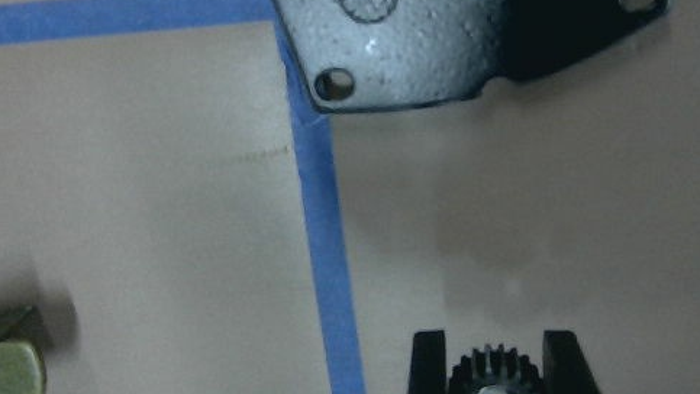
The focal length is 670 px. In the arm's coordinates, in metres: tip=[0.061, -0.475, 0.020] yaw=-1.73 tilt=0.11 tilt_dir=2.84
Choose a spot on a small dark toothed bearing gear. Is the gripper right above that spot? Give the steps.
Small dark toothed bearing gear: at (497, 388)
Where the gripper would land: (493, 372)
Offset right in the image ≈ 0.001 m
Offset up in the image ≈ 0.000 m
Image right, in the arm's axes = (cos(yaw), sin(yaw)) = (cos(-1.73), sin(-1.73)) = (-0.159, -0.987)
Image up, in the arm's axes = (-sin(yaw), cos(yaw)) = (0.987, -0.159)
Move = offset right * image right + offset up * image up = 0.001 * (-0.159, -0.987) + 0.000 * (0.987, -0.159) = (0.000, -0.001) m
Target = tip + move = (0.061, -0.475) + (0.000, -0.001) = (0.061, -0.476) m
Length of the move = sqrt(0.000^2 + (-0.001)^2) = 0.001 m
Lined up (within 0.02 m)? 0.001 < 0.02, so yes
